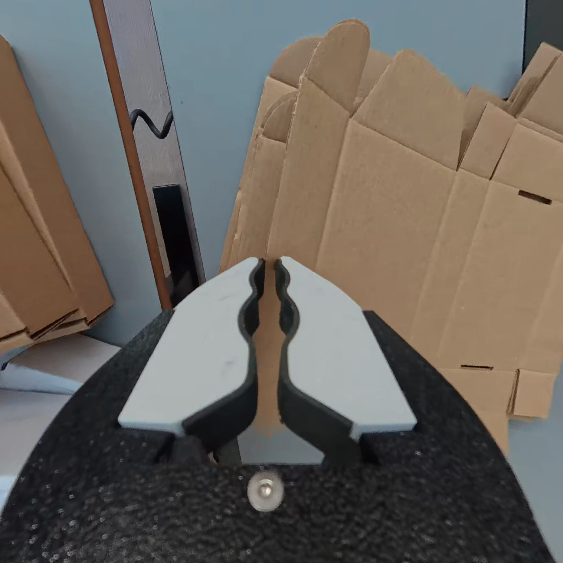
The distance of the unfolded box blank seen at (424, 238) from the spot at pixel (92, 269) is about 0.220 meters.
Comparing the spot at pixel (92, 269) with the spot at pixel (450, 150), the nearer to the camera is the spot at pixel (92, 269).
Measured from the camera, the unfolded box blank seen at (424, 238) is 0.217 meters away.
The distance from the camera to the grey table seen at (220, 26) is 0.198 meters.
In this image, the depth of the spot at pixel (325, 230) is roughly 0.183 meters.
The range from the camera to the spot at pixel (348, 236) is 0.192 meters.
